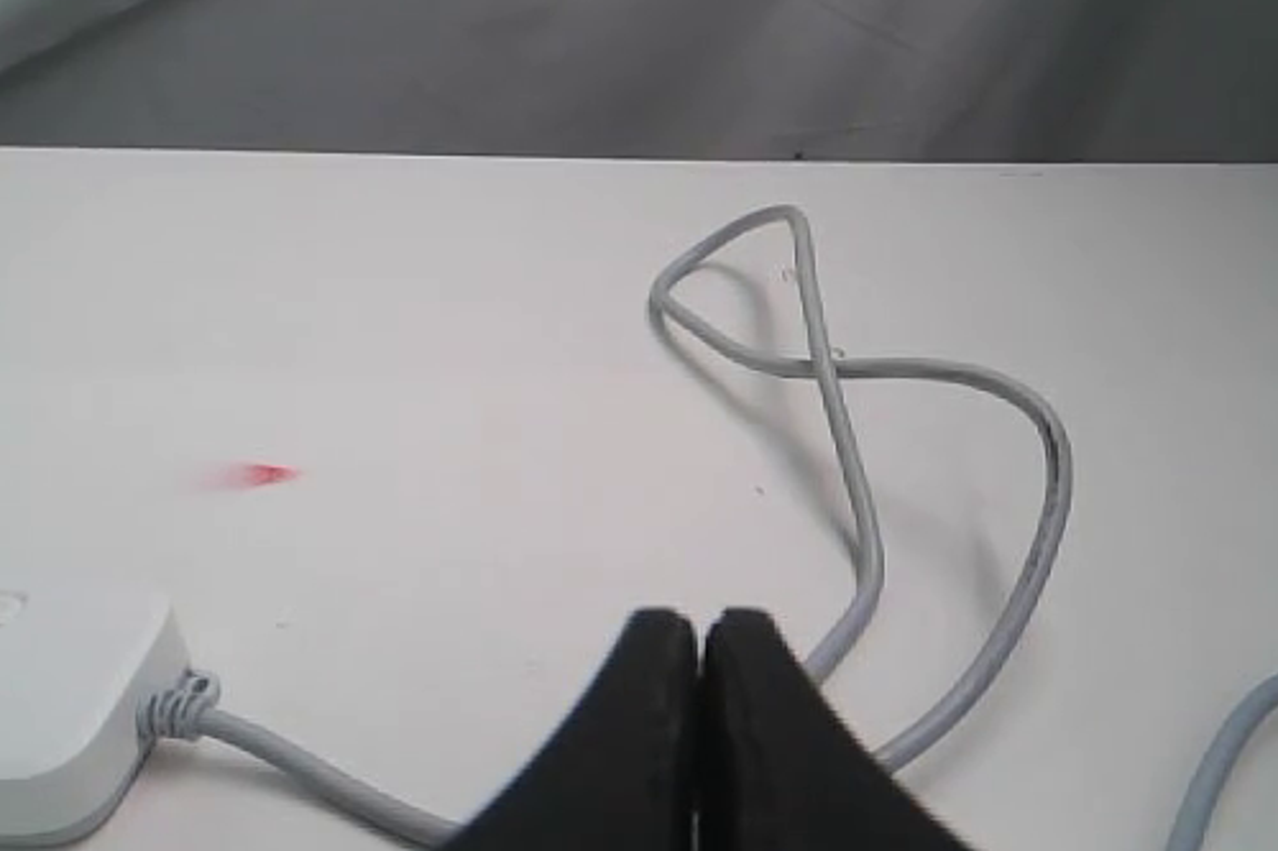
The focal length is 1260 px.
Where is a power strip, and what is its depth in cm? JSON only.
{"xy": [6, 683], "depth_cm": 32.0}
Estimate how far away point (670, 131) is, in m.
0.957
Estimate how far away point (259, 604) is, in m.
0.389
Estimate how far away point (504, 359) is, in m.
0.505
